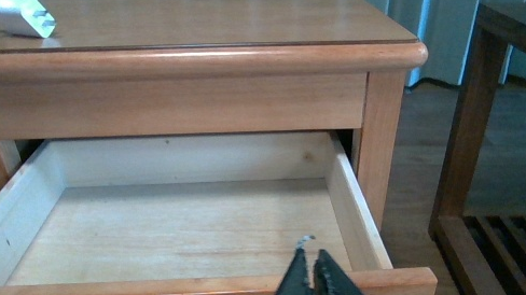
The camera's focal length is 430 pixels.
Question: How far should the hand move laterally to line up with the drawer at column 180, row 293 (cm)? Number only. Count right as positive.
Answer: -6.1

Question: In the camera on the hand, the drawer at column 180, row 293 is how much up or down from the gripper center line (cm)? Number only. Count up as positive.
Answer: -12.9

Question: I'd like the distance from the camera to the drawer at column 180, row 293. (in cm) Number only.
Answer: 26.1

